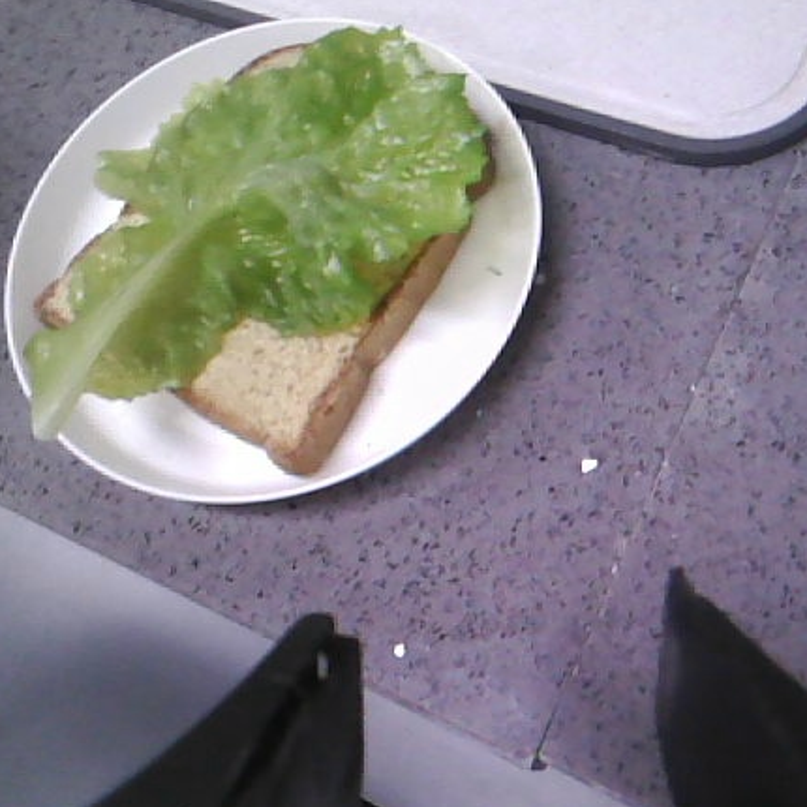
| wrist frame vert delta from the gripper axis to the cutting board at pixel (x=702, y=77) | 2.7 inches up |
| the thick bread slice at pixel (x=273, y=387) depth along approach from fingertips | 6.9 inches |
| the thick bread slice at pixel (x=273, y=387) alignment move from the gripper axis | 2.8 inches left / 0.8 inches down |
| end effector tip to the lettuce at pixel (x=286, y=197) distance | 7.9 inches |
